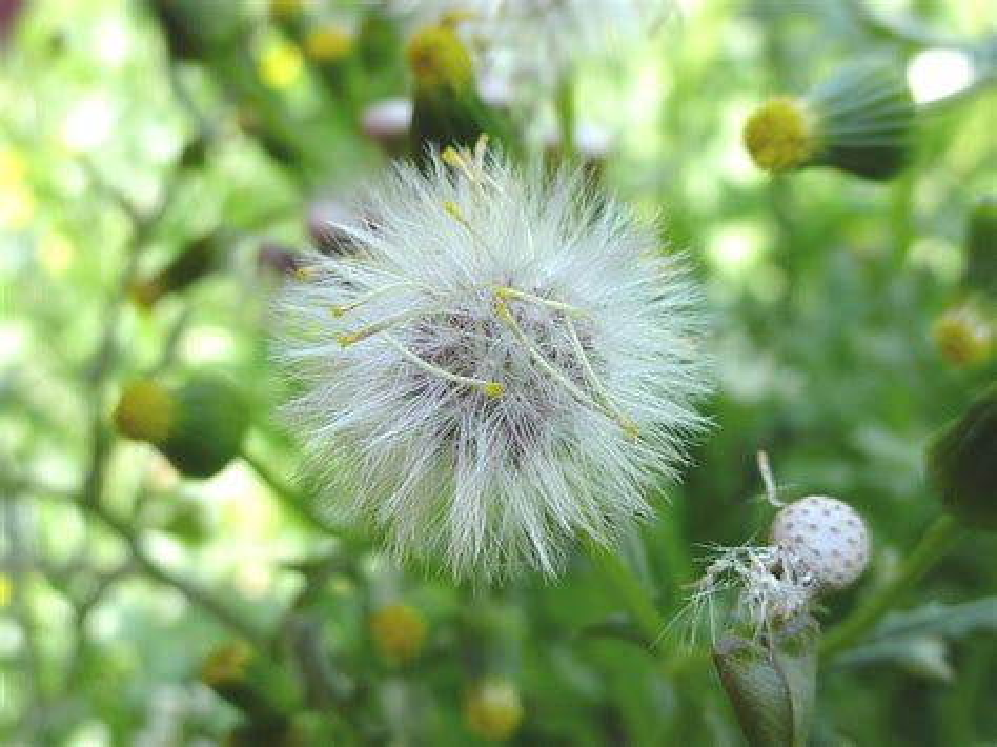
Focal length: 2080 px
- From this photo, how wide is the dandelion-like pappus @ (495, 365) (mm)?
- 18 mm
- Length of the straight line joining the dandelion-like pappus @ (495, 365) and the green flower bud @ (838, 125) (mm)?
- 24 mm
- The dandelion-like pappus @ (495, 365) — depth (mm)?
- 95 mm
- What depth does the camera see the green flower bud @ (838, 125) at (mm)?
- 106 mm
